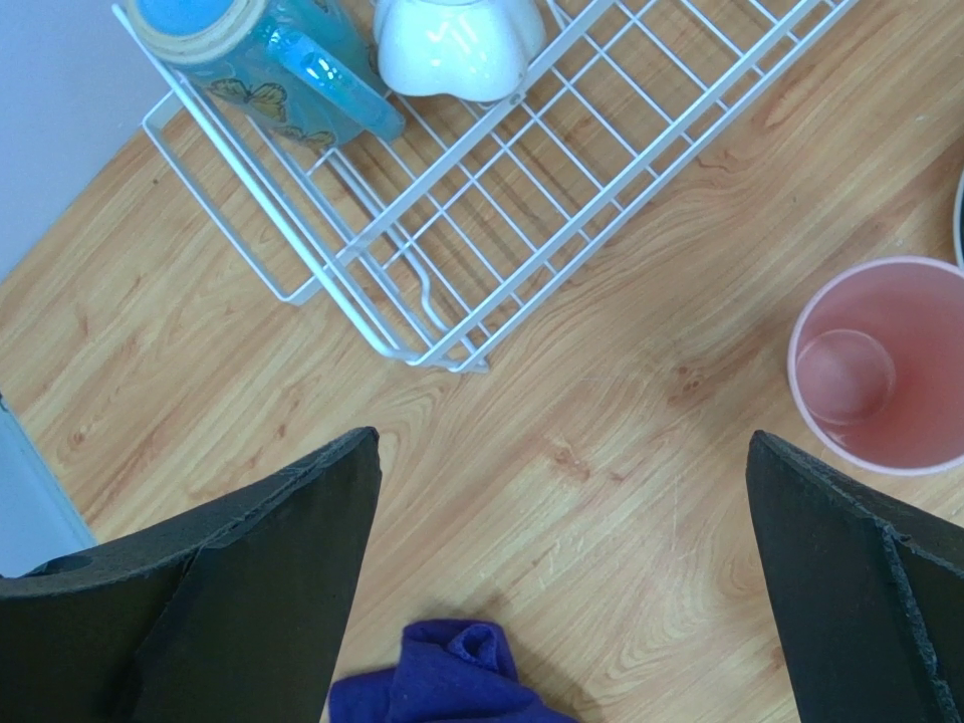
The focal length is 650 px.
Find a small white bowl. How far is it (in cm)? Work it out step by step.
Position in the image: (460, 46)
Edges: (379, 51), (540, 51)
Size in the image = 540 - 379 = 161 px
Physical size ≈ 8.7 cm
Distance = focal length · physical size / size in the image = 650 · 8.7 / 161 = 35.1 cm
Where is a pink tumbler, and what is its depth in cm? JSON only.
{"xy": [906, 352], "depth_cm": 35.6}
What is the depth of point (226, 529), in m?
0.087
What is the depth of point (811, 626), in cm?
10.9
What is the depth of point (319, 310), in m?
0.464
